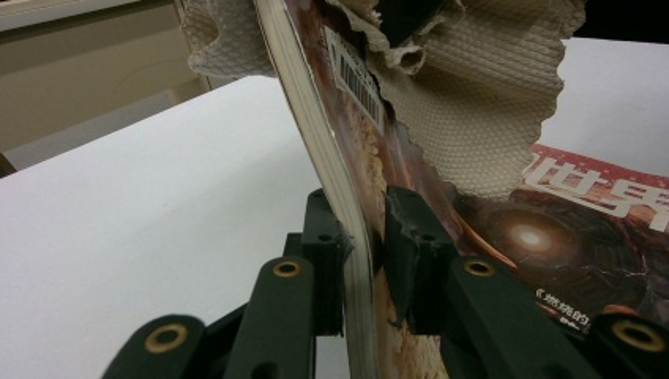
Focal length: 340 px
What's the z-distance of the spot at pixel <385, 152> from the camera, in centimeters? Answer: Approx. 12.9 cm.
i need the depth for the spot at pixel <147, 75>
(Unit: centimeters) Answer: Approx. 145.7 cm.
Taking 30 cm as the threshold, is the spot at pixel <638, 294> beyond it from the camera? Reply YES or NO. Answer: NO.
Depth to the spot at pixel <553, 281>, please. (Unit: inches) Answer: Approx. 6.9 in.
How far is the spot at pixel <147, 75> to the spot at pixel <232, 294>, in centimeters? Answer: Approx. 156.3 cm.
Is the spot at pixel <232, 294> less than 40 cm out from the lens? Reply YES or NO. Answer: YES.
